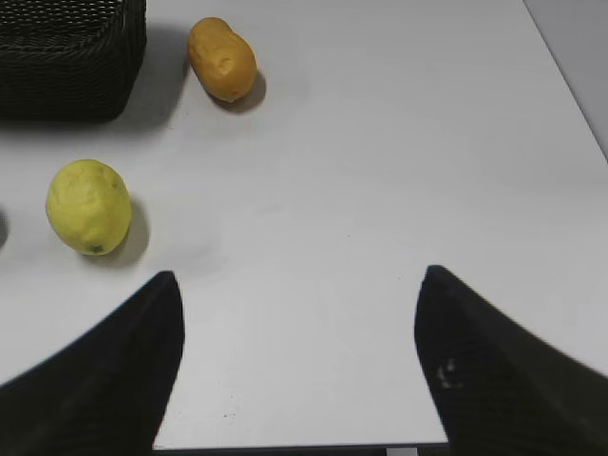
Distance between the surface at (503, 184) and the surface at (406, 334) please
[inches] Round it. Tell me briefly.
=> The estimated distance from the surface at (406, 334) to the surface at (503, 184) is 7 inches.
How far is the surface at (145, 50) to the surface at (114, 362) (inches)? Round it. Tell me briefly.
=> Measured in 3D, the distance from the surface at (145, 50) to the surface at (114, 362) is 22 inches.
Distance of the surface at (114, 362) from the lens (inches)? Round it. Tell me briefly.
=> Along the camera's viewing axis, the surface at (114, 362) is 3 inches out.
